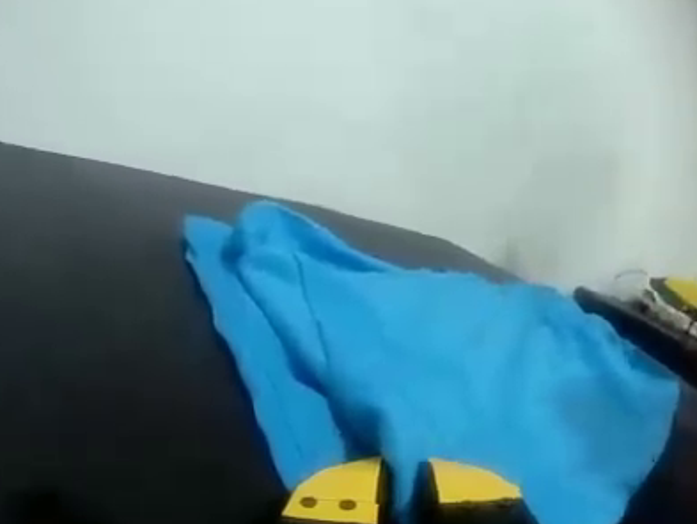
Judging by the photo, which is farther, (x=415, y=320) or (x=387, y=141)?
(x=387, y=141)

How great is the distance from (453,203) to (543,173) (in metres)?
0.32

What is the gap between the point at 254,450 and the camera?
4.30 inches

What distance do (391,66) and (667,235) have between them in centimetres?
180.0

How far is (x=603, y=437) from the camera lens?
0.507 ft

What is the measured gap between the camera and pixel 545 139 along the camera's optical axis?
0.87 m

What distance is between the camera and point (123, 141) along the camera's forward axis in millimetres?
508

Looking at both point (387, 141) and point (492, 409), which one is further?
point (387, 141)

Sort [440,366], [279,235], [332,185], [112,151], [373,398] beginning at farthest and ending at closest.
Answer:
[332,185] > [112,151] > [279,235] > [440,366] > [373,398]

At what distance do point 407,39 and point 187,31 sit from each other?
403mm

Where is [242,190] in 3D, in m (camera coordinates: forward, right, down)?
(0.634, -0.188, -0.125)

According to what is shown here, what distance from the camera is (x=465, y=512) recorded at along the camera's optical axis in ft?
0.23

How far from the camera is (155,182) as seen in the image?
1.514 feet

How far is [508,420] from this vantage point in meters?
0.16

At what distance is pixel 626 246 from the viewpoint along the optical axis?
1.28 meters

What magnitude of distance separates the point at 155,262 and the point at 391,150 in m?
0.59

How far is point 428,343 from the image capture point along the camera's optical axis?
0.20m

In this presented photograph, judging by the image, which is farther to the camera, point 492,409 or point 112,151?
point 112,151

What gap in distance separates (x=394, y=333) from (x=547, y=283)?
1.13 meters

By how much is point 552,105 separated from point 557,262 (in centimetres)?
53.0

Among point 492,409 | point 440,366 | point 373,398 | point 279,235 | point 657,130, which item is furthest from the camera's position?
point 657,130

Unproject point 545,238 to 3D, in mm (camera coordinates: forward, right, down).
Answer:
(1034, 595, -79)

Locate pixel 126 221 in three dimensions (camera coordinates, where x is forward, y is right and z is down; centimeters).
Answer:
(27.8, -18.9, -3.7)
